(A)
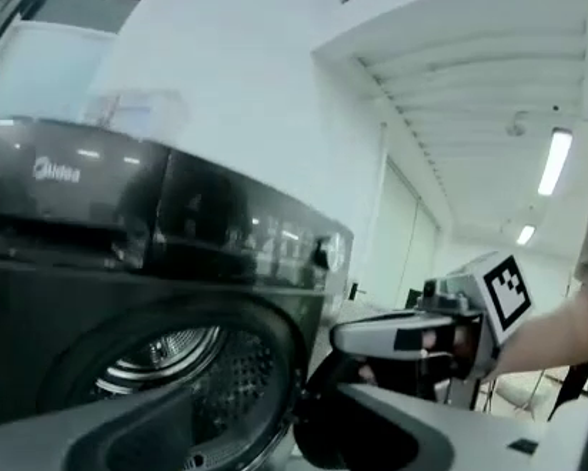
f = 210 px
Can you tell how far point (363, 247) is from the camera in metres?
About 2.15 m.
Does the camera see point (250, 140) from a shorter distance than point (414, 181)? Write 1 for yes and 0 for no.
1
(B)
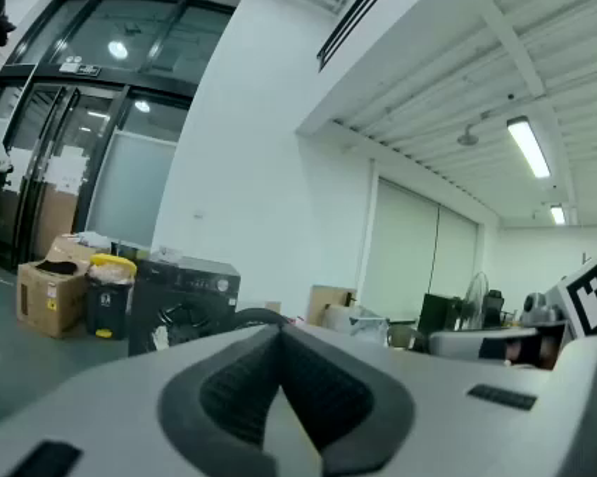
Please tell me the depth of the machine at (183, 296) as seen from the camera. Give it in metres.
About 1.05 m.
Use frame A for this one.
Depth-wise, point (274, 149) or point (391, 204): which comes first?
Point (274, 149).
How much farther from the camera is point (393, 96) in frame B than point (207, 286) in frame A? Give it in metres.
1.52 m.
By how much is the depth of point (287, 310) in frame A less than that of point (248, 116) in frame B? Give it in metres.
1.68 m.
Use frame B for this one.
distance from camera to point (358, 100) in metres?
About 1.92 m.
